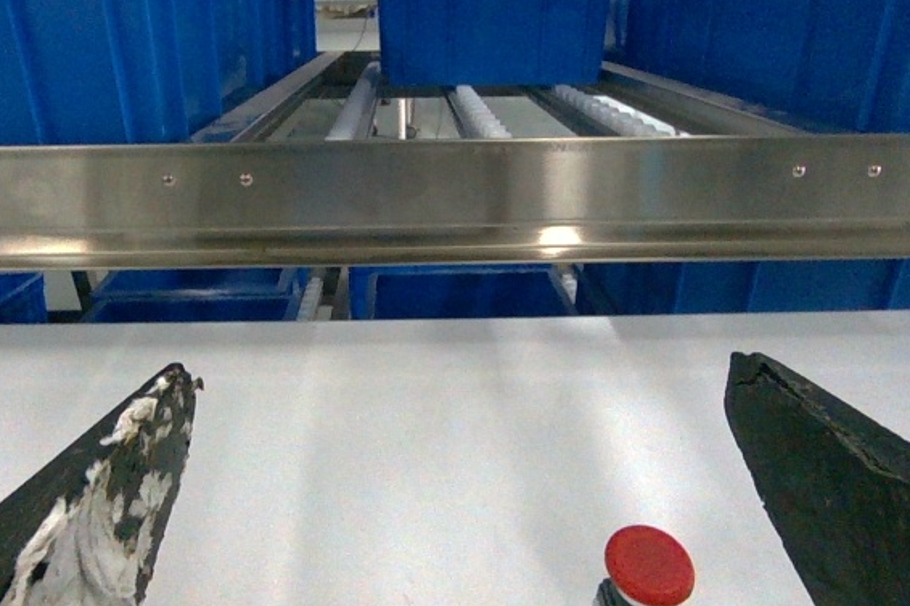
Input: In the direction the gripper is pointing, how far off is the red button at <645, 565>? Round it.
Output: 9 centimeters from the fingertips.
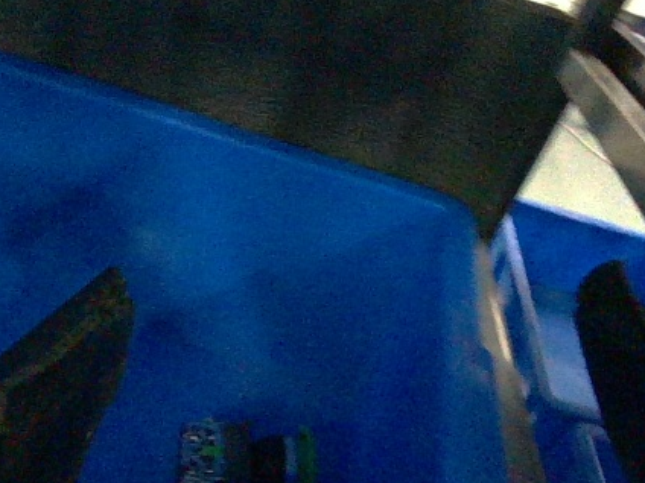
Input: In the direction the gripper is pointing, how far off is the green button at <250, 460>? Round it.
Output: 12 centimeters from the fingertips.
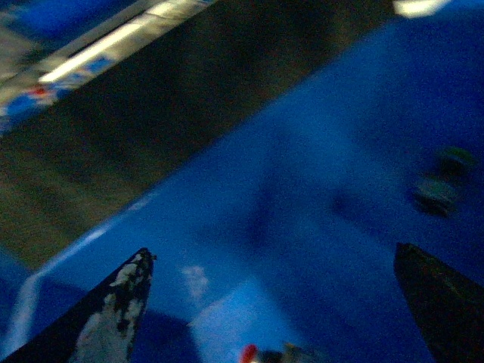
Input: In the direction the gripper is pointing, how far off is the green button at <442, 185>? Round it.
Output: 19 centimeters from the fingertips.
